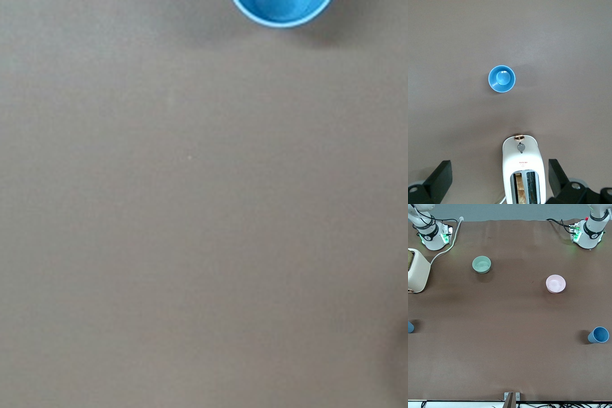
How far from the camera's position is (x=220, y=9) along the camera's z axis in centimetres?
60.9

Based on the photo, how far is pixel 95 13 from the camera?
0.621m

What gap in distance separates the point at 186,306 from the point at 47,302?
0.131 meters

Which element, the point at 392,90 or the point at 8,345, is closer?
the point at 392,90

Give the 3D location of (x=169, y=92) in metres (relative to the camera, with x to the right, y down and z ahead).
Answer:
(-0.029, -0.098, 0.624)

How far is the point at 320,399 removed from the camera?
64.9cm

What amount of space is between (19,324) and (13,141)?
6.81 inches

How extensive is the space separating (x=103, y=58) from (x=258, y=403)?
34.9 centimetres

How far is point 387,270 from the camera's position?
0.625 m

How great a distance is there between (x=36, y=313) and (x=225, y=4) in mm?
333

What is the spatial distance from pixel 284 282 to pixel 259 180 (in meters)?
0.097

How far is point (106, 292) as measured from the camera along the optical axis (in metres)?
0.655

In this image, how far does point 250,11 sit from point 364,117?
0.141 meters

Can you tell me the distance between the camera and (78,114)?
0.635 m

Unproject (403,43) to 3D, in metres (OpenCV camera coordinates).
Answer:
(0.173, -0.138, 0.596)

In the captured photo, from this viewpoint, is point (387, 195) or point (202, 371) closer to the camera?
point (387, 195)

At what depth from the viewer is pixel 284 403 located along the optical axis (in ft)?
2.143

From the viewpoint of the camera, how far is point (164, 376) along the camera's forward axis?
662 mm

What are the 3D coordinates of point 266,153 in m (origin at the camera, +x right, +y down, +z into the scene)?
(0.057, -0.044, 0.622)

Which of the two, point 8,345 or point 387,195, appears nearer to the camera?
point 387,195

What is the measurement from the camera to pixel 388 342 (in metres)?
0.634
